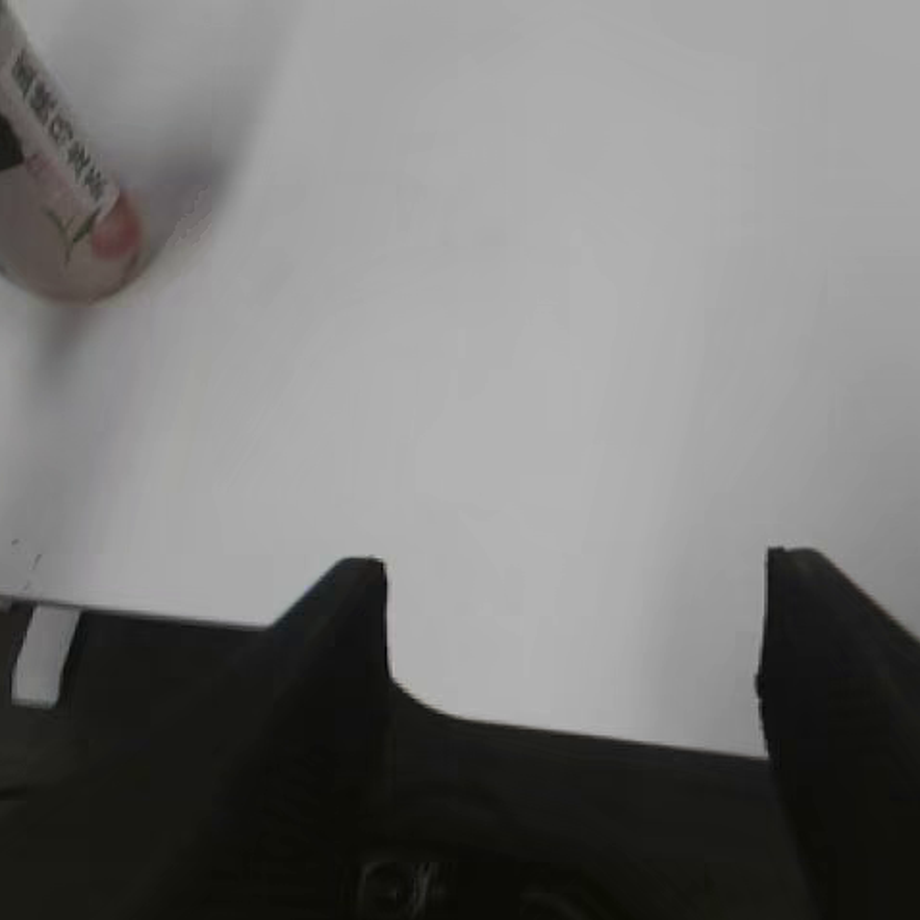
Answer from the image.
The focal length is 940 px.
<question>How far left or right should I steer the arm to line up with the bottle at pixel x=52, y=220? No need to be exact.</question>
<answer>0.21 m to the left.</answer>
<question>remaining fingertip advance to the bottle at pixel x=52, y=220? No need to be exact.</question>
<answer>0.29 m.</answer>
